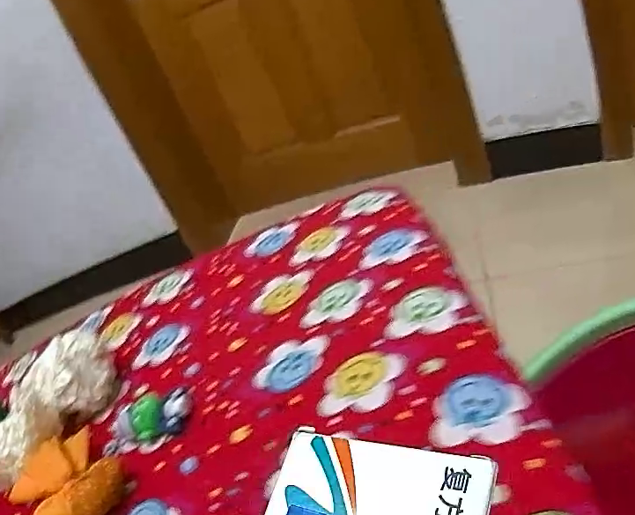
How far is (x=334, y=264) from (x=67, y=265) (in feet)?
5.94

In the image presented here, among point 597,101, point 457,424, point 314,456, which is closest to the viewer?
point 314,456

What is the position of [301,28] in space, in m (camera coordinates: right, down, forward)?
(-0.058, -0.714, 1.576)

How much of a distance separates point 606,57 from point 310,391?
1453 mm

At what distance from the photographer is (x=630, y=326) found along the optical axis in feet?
0.84

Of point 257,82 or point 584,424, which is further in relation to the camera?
point 257,82

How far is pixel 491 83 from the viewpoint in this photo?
1398mm

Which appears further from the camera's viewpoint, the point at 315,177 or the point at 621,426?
the point at 315,177

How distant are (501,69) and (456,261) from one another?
0.56 meters

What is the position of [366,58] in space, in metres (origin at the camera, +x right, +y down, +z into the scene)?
(0.137, -0.622, 1.601)

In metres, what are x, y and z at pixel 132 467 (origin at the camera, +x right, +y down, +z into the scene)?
(-0.099, 0.104, 0.257)

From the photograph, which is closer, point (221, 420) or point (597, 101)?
point (221, 420)

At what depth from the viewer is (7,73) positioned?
4.859ft

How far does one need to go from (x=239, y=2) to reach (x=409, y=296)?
153.6 centimetres

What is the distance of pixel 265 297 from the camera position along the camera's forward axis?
0.34 m

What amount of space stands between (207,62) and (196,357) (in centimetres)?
154.7

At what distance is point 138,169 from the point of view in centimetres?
166.8

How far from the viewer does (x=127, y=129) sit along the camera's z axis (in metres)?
1.58

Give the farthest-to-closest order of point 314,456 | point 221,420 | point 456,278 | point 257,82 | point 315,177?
point 315,177
point 257,82
point 456,278
point 221,420
point 314,456

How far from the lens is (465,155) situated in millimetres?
1526

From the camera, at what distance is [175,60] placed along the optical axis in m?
1.67

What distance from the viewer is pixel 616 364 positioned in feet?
0.86

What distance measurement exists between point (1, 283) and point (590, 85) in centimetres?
216.4
